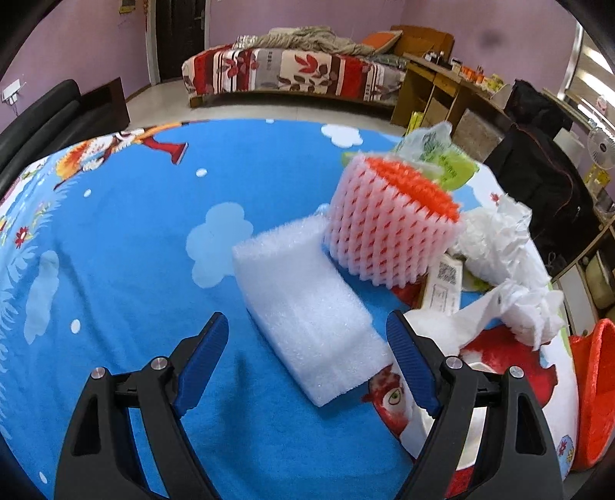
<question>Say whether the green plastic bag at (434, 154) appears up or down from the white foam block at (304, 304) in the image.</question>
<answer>up</answer>
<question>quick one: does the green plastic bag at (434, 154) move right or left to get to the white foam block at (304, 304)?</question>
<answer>left</answer>
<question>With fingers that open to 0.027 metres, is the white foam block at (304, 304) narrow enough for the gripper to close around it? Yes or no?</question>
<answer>no</answer>
